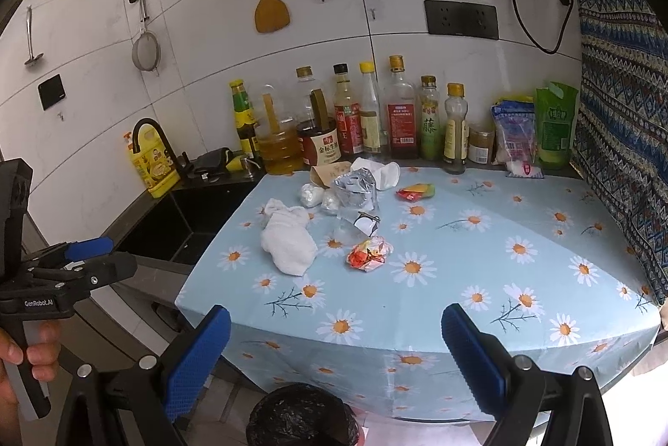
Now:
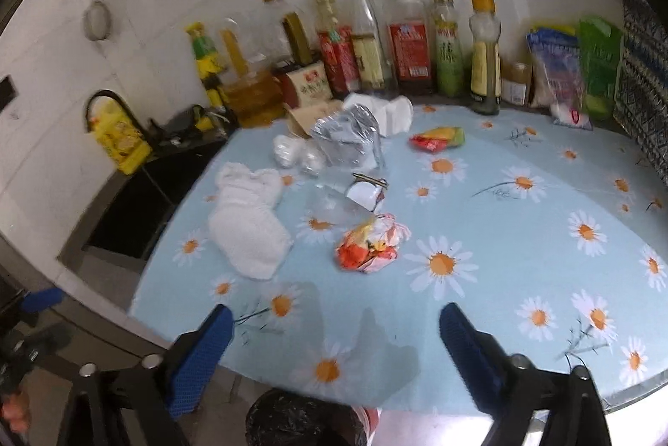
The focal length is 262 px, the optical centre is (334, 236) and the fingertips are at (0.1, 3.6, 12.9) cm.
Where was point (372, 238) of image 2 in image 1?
[370, 248]
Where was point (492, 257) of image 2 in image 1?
[447, 263]
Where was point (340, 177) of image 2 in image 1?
[350, 214]
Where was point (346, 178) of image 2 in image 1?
[354, 214]
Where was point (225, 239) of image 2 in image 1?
[275, 247]
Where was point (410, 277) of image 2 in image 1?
[392, 274]
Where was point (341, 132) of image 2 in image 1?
[352, 185]
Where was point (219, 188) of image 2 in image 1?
[268, 214]
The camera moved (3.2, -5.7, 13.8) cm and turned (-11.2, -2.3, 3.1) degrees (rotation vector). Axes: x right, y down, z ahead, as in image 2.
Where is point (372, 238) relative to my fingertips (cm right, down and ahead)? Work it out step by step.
Match in image 1: (370, 248)
Lens distortion: small
With the camera's turn undone = (370, 248) rotated by (11.2, 2.3, -3.1) degrees = (380, 194)
Shift in y = 194 - 238 = -44 px
Pixels from centre = 194 - 236 = -42 px
Depth = (focal length * move down - pixels from centre * move ahead) / shift = (262 * (-5.7) - (-42) * 13.8) / (-44) = (-1493.4 - (-579.6)) / (-44) = -913.8 / (-44) = 20.8 cm
Right of the camera = (x - centre x) * depth / focal length = (372 - 334) * 20.8 / 262 = 3.0 cm
Down from the camera = (y - centre y) * depth / focal length = (238 - 236) * 20.8 / 262 = 0.2 cm
From the fingertips = (right, down, depth) - fingertips = (3.0, 0.2, 20.8) - (0.1, 3.6, 12.9) = (2.9, -3.4, 7.9) cm
Between the fingers? no
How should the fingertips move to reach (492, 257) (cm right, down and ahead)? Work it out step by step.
Match in image 1: (447, 263)
Lens distortion: large, but it mostly cancels out here
With the camera's turn undone = (447, 263) rotated by (11.2, 2.3, -3.1) degrees = (460, 205)
Shift in y = 205 - 257 = -52 px
Pixels from centre = 205 - 236 = -31 px
Depth = (focal length * move down - pixels from centre * move ahead) / shift = (262 * (-5.7) - (-31) * 13.8) / (-52) = (-1493.4 - (-427.8)) / (-52) = -1065.6 / (-52) = 20.5 cm
Right of the camera ~ 14.3 cm
Down from the camera ~ 1.9 cm
From the fingertips = (right, down, depth) - fingertips = (14.3, 1.9, 20.5) - (0.1, 3.6, 12.9) = (14.2, -1.7, 7.6) cm
Between the fingers? no
